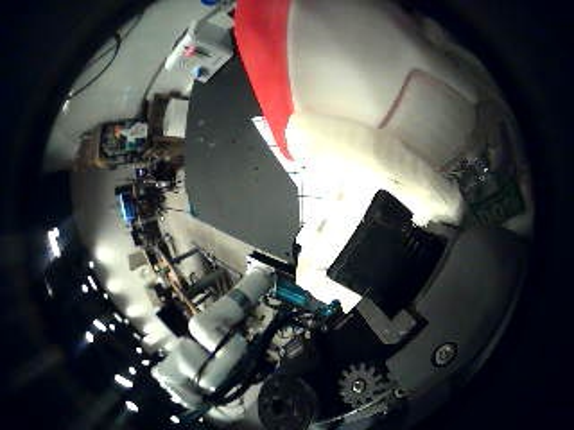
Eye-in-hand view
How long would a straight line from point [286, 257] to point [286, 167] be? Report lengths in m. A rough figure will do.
0.2
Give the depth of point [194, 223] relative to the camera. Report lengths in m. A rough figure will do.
2.2
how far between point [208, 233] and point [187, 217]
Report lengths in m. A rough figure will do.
0.8
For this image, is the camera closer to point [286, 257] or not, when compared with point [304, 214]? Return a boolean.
False
